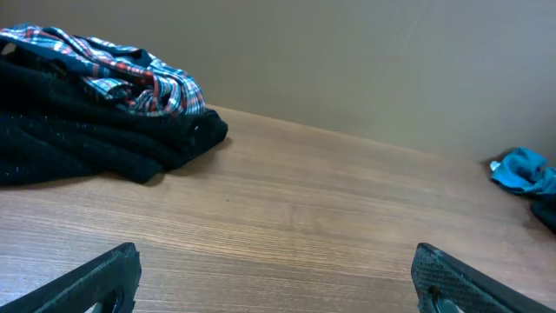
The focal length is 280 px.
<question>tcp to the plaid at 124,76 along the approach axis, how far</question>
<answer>The plaid at 124,76: 0.295 m.</answer>
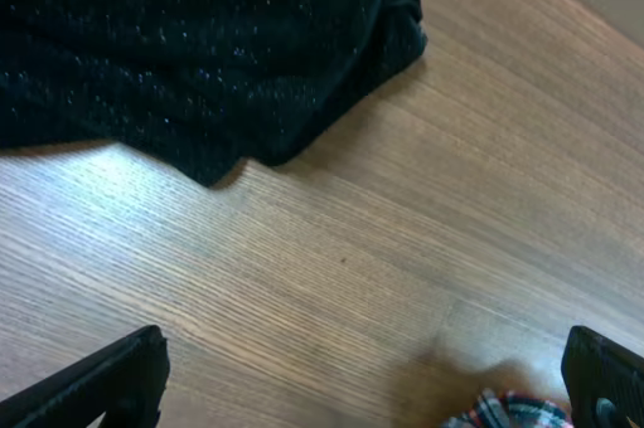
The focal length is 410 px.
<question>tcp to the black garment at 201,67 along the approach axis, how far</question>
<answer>The black garment at 201,67: 0.149 m.</answer>
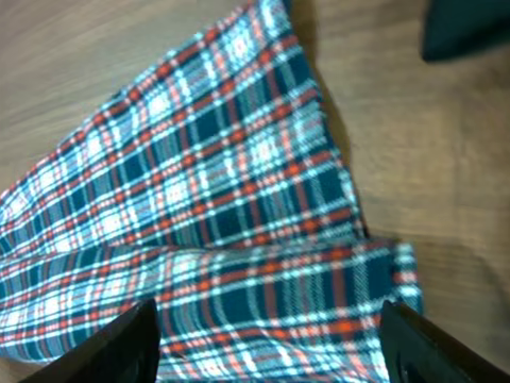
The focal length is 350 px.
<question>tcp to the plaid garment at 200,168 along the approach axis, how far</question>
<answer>The plaid garment at 200,168: 0.171 m.</answer>
